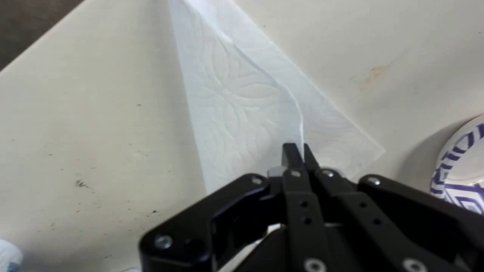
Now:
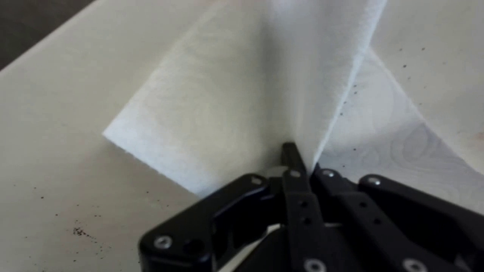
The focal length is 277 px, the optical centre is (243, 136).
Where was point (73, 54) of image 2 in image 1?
[68, 40]
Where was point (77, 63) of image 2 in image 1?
[70, 46]
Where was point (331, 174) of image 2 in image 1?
on the gripper
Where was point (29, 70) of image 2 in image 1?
[37, 53]
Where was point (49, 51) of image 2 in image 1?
[51, 39]
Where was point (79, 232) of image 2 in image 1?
[81, 184]
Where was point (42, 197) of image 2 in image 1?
[50, 155]
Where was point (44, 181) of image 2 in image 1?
[51, 140]
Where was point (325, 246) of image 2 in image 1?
on the gripper
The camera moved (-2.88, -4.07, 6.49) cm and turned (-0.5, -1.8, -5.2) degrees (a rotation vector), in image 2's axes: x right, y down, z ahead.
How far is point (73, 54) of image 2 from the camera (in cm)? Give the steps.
Match in image 1: (68, 40)
Lens distortion: small
Corrected for the turn = (68, 40) rotated by (0.5, 1.8, 5.2) degrees = (89, 24)
Disparity in y = 24 - 54 = -30 px
Pixels from centre = 24 - 136 = -112 px
Depth = (focal length * move down - pixels from centre * move ahead) / disparity = (277 * (-4.07) - (-112) * 6.49) / (-30) = (-1127.39 - (-726.88)) / (-30) = -400.51 / (-30) = 13.4 cm
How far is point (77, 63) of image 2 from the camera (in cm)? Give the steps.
Match in image 1: (70, 46)
Lens distortion: small
Corrected for the turn = (70, 46) rotated by (0.5, 1.8, 5.2) degrees = (90, 30)
Disparity in y = 30 - 63 = -33 px
Pixels from centre = 30 - 136 = -106 px
Depth = (focal length * move down - pixels from centre * move ahead) / disparity = (277 * (-4.07) - (-106) * 6.49) / (-33) = (-1127.39 - (-687.94)) / (-33) = -439.45 / (-33) = 13.3 cm
